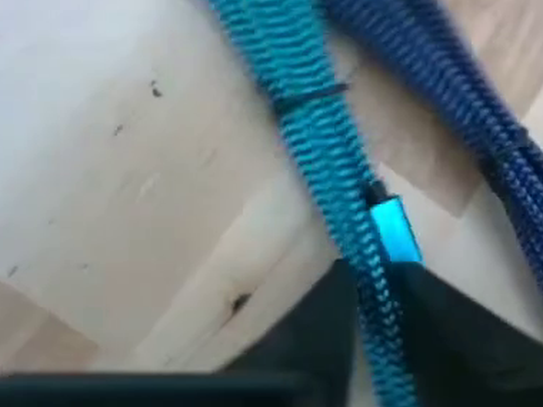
[request] which is deeper the point at <443, 342> or the point at <86, 43>
[reply] The point at <86, 43>
[request] Could you estimate how far the point at <507, 57> is from the camera?
[reply] 0.117 metres
[request] Compute the norm of the vector from the point at <107, 50> to the point at <230, 300>.
[reply] 0.065 metres
[request] Determine whether the point at <123, 44> is positioned at a distance of less than 0.048 metres from the camera. Reply YES or NO.
[reply] NO
[request] Report the depth value at the point at <230, 300>.
[reply] 0.108 metres
[request] How far away from the viewer does the point at <107, 50> sit?
[reply] 0.115 metres
[request] Find the distance between the point at <57, 263> and the camera.
[reply] 0.109 metres
